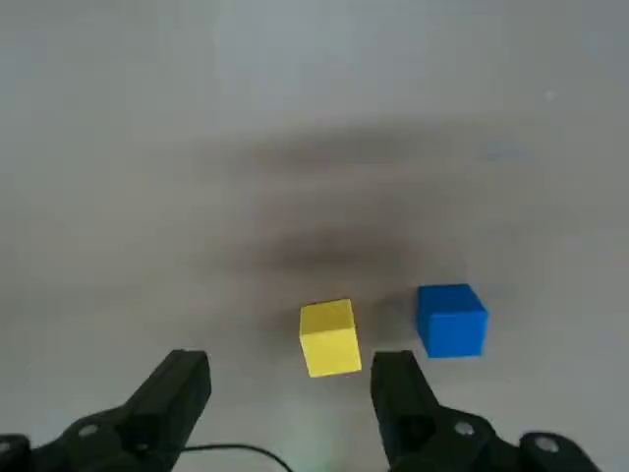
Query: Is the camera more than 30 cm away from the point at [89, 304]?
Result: Yes.
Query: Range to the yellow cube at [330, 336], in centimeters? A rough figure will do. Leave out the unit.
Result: 33
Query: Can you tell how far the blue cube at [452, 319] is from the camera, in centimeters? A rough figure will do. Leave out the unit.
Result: 32
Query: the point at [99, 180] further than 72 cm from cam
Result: No.
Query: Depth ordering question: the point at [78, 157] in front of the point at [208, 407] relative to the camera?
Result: Yes.
